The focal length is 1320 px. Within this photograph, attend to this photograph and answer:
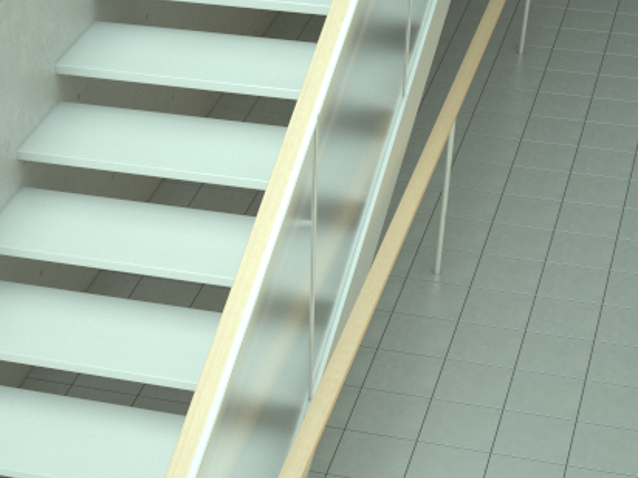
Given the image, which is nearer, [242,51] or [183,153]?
[183,153]

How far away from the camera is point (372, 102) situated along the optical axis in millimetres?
5336

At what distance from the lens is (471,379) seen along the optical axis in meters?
6.24

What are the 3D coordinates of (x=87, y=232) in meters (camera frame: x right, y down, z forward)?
(-0.95, -0.03, 5.71)

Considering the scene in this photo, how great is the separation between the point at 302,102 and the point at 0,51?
1527 mm

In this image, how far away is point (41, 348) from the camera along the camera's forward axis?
5255 millimetres

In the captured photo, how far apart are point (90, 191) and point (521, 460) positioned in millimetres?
2539

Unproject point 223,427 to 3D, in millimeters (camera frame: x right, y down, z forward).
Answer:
(-268, 511, 3824)

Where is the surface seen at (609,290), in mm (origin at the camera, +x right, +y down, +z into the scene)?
(1430, 259, 6911)

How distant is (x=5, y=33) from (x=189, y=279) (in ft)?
4.08

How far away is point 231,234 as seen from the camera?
18.7 ft

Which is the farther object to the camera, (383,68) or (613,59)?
(613,59)

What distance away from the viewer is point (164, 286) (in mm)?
6907

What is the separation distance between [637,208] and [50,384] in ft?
11.0

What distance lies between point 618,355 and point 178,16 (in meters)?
3.09

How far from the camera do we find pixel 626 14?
32.4 feet

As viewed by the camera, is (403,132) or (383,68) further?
(403,132)

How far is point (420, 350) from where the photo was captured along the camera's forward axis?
6439 millimetres

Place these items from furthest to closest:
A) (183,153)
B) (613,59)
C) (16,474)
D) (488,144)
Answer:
1. (613,59)
2. (488,144)
3. (183,153)
4. (16,474)

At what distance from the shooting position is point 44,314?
5.47m

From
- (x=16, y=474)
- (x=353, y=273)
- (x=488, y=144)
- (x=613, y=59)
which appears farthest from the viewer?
(x=613, y=59)

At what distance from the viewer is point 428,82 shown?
8964 millimetres

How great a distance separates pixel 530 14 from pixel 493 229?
2.83 meters
